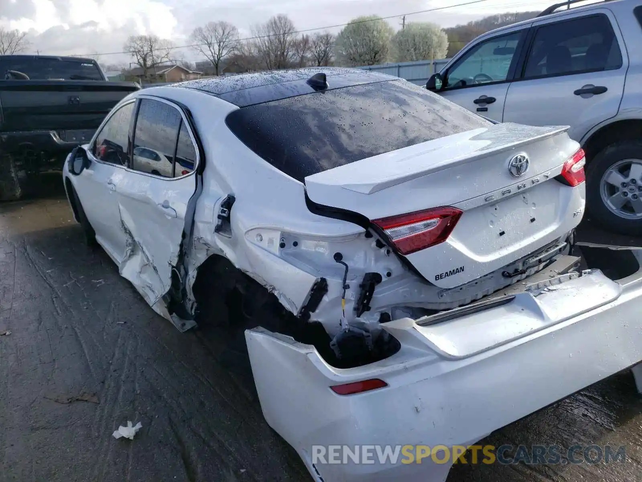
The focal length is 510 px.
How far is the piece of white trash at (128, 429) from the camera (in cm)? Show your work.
Edge pixels: (112, 435), (141, 423)
Actual span ≈ 16.9 cm
Span in the image = √((141 - 112)² + (435 - 423)²) = 31 px
Depth = focal length · actual span / span in the image = 510 · 16.9 / 31 = 278.0 cm
